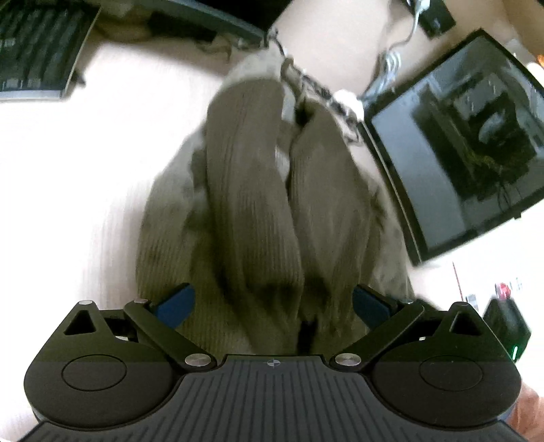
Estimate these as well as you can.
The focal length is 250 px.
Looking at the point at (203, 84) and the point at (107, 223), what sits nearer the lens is the point at (107, 223).
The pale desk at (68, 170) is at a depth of 15.0 centimetres.
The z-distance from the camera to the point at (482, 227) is 31.0 centimetres.
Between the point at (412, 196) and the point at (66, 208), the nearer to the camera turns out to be the point at (66, 208).
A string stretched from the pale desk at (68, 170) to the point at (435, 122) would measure 56.3 centimetres.
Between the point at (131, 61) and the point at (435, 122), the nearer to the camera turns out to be the point at (131, 61).
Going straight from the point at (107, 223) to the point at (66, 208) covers 3.6 centimetres.
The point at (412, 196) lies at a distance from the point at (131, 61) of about 50.5 centimetres.
